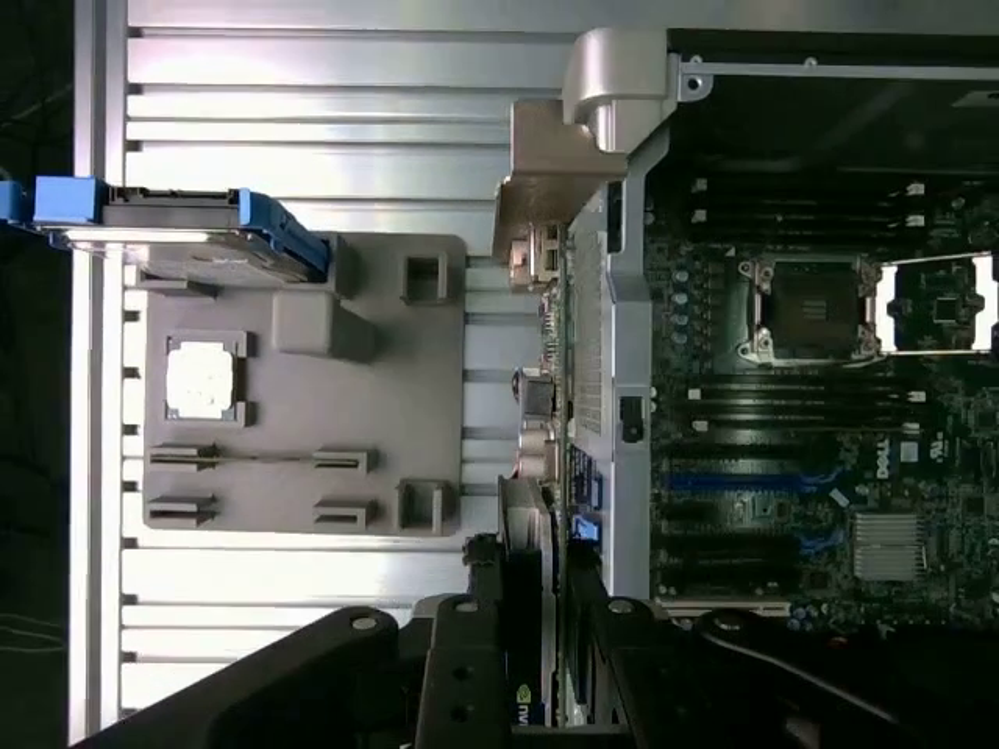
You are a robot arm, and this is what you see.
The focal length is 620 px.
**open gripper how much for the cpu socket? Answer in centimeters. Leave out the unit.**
8.4

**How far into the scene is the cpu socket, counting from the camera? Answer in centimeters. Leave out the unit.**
41.2

